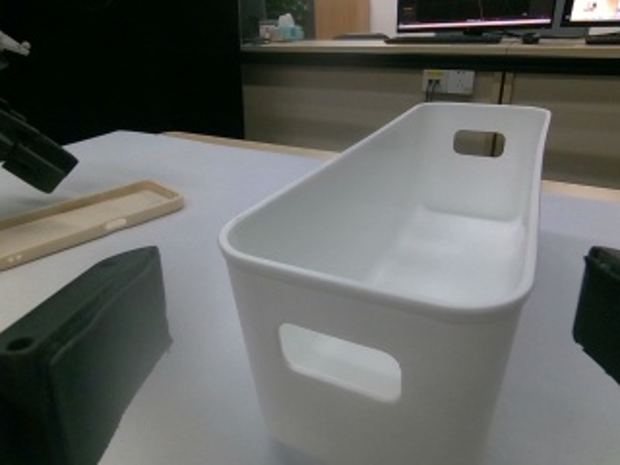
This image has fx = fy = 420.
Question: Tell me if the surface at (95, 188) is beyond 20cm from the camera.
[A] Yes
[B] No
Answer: [A]

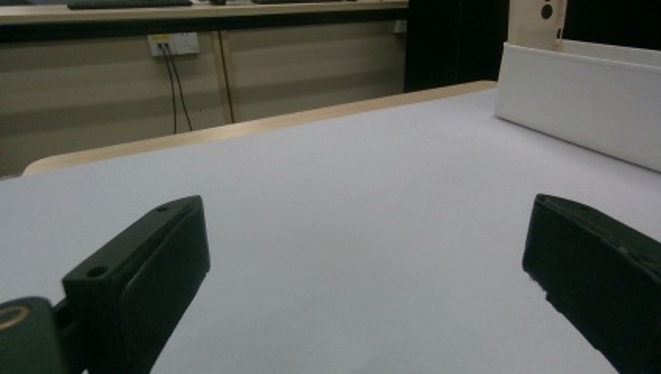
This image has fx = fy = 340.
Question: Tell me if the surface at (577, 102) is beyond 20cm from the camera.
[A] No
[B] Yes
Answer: [B]

